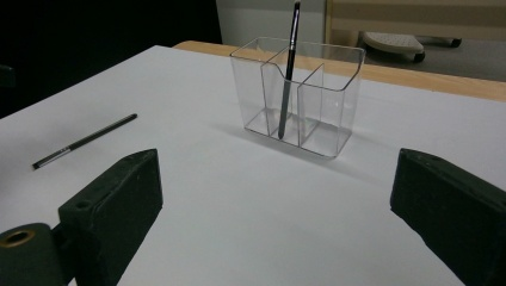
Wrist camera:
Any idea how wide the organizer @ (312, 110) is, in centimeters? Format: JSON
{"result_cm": 13.1}
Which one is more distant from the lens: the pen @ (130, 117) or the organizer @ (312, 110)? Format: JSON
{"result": "pen"}
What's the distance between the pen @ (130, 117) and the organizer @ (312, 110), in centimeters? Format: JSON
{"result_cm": 28.3}
